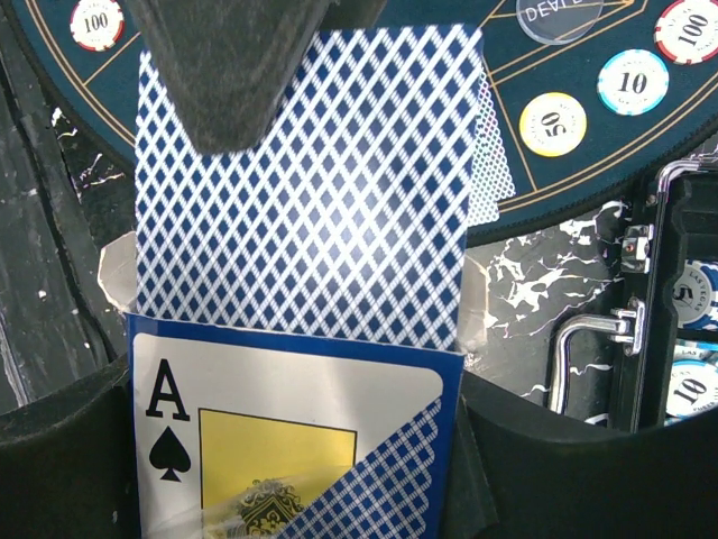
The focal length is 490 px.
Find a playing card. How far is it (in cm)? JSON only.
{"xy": [269, 409], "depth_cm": 8.9}
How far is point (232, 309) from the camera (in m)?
0.088
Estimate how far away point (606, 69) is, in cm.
30.1
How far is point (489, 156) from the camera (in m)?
0.313
